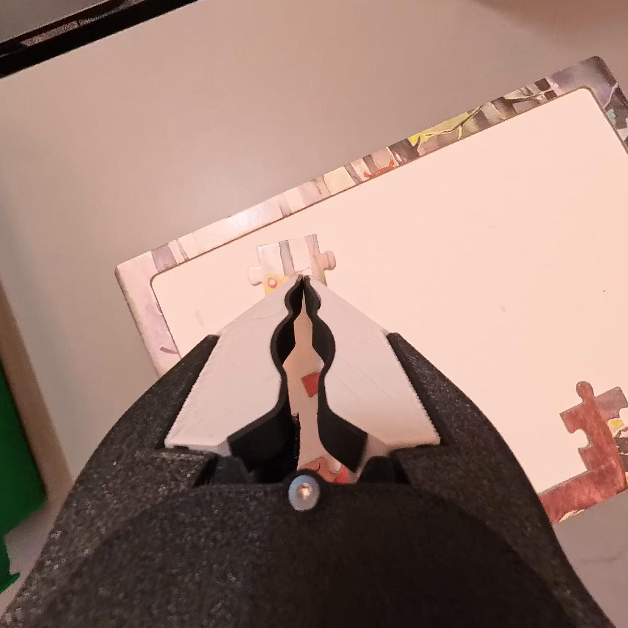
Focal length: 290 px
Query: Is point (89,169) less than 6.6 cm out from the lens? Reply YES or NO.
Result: NO
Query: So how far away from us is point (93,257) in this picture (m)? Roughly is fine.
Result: approx. 0.16 m
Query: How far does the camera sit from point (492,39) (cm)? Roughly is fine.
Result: approx. 17 cm
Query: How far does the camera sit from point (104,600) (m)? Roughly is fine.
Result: approx. 0.04 m
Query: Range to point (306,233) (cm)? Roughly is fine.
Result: approx. 16 cm
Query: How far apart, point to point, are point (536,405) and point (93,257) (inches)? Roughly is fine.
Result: approx. 10 in
